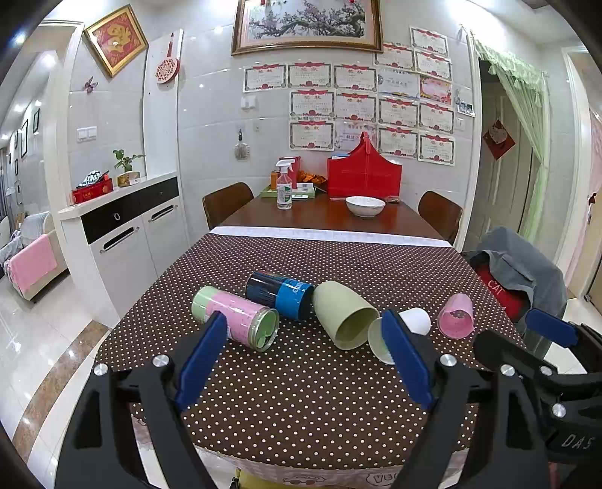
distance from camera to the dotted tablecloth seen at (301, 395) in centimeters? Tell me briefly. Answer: 26.0cm.
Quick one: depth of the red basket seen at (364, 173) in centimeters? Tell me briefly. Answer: It's about 118.1cm away.
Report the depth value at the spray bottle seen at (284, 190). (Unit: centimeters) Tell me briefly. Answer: 96.4cm from the camera.
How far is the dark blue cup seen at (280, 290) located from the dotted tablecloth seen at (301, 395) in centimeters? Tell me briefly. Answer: I'd say 17.2cm.
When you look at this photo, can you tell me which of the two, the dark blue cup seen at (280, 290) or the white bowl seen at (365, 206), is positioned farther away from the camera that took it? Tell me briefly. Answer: The white bowl sits farther back.
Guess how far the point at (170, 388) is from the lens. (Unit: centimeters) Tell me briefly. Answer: About 6.1cm from the camera.
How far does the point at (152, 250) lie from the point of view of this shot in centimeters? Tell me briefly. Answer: That's 127.0cm.
